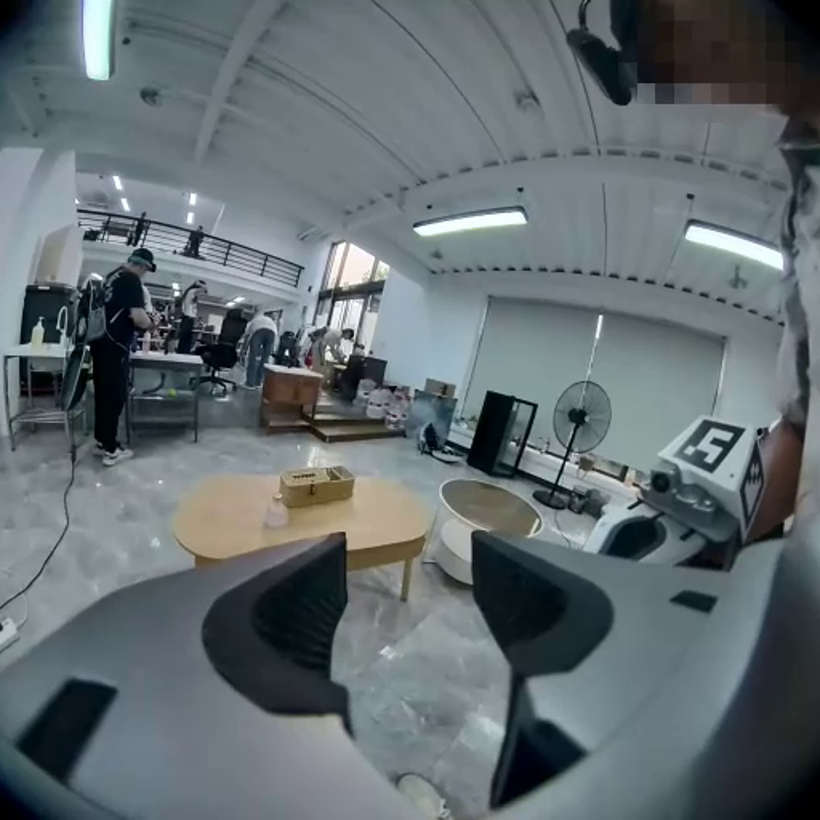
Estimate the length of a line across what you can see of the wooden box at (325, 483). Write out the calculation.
Physical size ≈ 33.2 cm
Endpoints: (279, 492), (355, 478)
Apparent size = √((355 − 279)² + (492 − 478)²) = 77 px
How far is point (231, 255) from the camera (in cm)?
623.4
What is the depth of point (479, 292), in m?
3.965
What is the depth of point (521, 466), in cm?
339.5
